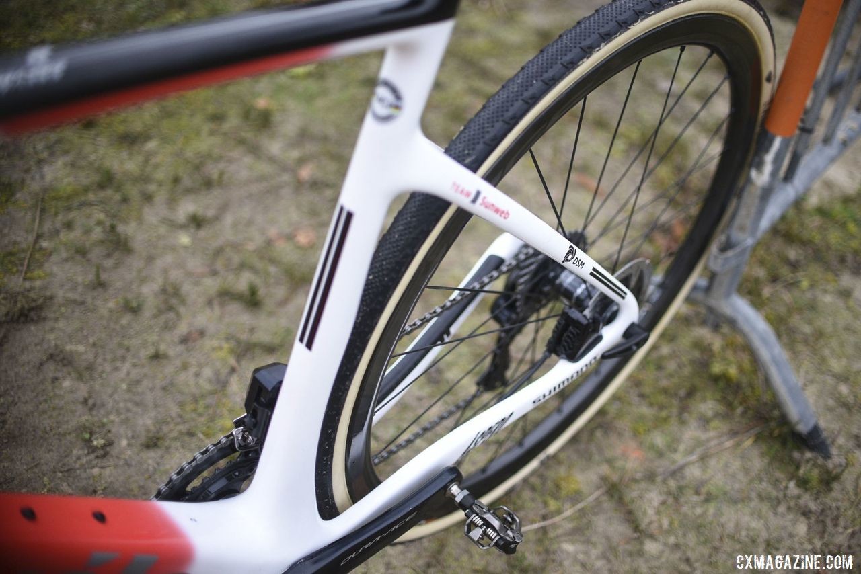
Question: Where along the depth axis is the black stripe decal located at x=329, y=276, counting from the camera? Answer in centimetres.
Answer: Approx. 68.5 cm.

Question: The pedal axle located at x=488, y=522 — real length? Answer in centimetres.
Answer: Approx. 8.3 cm.

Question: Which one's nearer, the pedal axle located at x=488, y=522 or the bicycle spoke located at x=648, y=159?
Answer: The pedal axle.

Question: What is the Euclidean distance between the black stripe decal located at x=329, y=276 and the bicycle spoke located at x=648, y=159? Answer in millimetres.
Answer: Approx. 463 mm.

